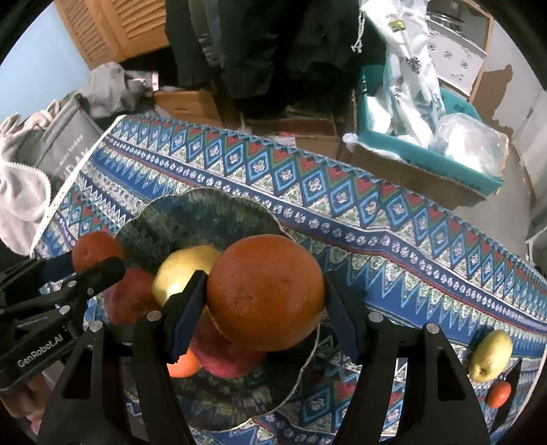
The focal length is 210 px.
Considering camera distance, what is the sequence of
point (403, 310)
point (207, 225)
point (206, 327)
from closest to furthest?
point (206, 327) < point (403, 310) < point (207, 225)

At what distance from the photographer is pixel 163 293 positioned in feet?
0.53

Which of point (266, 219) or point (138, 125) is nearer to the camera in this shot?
point (266, 219)

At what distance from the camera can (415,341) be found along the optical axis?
0.06 m

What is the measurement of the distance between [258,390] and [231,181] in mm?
244

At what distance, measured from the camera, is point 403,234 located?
179 mm

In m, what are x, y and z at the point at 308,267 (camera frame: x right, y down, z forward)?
(0.021, 0.022, 0.099)

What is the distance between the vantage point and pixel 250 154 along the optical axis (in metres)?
0.26

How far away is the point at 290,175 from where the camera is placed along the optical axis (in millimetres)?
244

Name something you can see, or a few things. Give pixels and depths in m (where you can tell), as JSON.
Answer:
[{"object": "bigger orange", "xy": [265, 294], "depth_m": 0.090}, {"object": "yellow apple", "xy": [181, 270], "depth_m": 0.169}, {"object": "red apple", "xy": [222, 359], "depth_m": 0.129}, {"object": "yellow-green apple", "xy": [491, 356]}, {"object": "small orange fruit", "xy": [499, 394]}]

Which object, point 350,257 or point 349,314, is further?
point 350,257

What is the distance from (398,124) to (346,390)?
0.44 m

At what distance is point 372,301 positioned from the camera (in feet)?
0.53

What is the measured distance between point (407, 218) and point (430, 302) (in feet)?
0.32

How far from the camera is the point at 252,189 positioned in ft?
0.83

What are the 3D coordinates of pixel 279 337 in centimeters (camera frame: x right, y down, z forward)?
(0.7, 5.4, 8.9)

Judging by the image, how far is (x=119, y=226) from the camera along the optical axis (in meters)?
0.27

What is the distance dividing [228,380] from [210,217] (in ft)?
0.61
